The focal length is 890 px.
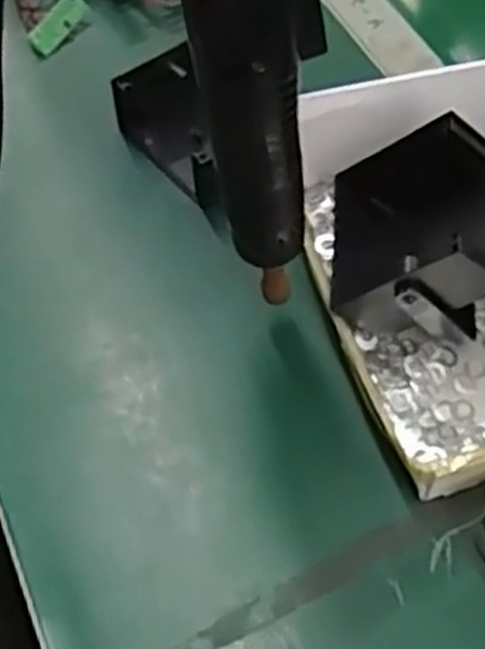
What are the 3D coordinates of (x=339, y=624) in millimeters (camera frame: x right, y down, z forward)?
(42, 122, 397)

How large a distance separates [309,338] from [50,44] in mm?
270

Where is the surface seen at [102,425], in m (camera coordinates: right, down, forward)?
(-0.064, 0.045, 0.442)

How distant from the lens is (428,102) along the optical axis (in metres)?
0.48

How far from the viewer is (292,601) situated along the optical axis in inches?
15.89

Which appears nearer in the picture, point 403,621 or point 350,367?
point 403,621

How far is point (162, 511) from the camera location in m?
0.43

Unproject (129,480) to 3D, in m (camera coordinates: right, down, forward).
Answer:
(-0.050, 0.068, 0.432)

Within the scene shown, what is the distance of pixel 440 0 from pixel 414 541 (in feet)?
4.17

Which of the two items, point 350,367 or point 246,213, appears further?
point 350,367

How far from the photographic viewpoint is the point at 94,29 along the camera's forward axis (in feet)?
1.91

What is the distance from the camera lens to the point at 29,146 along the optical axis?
0.54 meters

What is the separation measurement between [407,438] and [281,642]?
10.4cm

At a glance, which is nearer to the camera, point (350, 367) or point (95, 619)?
point (95, 619)

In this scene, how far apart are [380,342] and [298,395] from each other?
4.9 centimetres

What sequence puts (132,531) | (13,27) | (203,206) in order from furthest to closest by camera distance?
1. (13,27)
2. (203,206)
3. (132,531)

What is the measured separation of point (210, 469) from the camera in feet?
1.44

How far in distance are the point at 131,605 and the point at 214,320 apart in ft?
0.46

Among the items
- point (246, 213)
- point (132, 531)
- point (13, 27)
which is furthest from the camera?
point (13, 27)

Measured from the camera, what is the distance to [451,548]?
1.352 ft

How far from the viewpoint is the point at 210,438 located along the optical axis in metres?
0.45

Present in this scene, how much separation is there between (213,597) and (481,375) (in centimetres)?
16.4

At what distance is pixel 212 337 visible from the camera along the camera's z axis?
470mm
